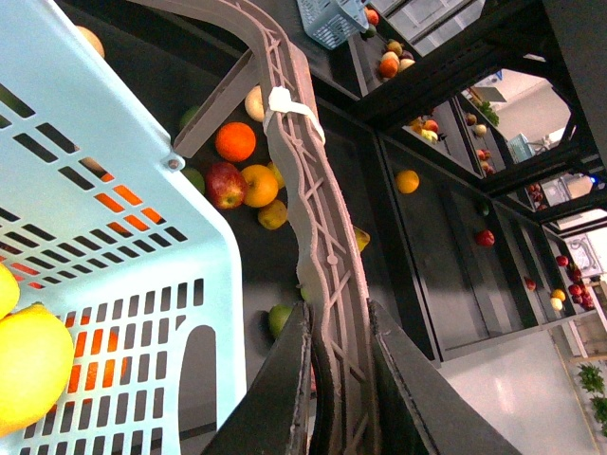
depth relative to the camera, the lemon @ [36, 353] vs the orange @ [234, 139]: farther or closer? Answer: closer
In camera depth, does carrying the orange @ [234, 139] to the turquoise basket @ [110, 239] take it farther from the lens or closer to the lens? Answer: closer
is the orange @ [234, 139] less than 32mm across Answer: nope
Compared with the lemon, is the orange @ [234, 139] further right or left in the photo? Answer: right
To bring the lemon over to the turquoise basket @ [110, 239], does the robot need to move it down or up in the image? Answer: up
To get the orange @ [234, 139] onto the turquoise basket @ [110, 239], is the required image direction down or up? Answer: down
